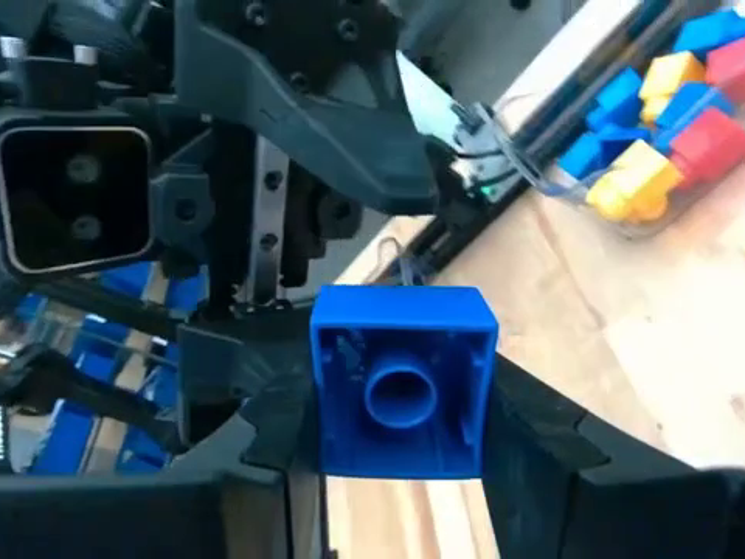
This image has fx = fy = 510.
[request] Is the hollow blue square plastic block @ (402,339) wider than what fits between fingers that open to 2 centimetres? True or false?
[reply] True.
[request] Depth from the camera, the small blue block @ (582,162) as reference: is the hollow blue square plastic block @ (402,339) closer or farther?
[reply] closer
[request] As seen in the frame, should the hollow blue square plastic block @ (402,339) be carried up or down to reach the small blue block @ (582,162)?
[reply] up
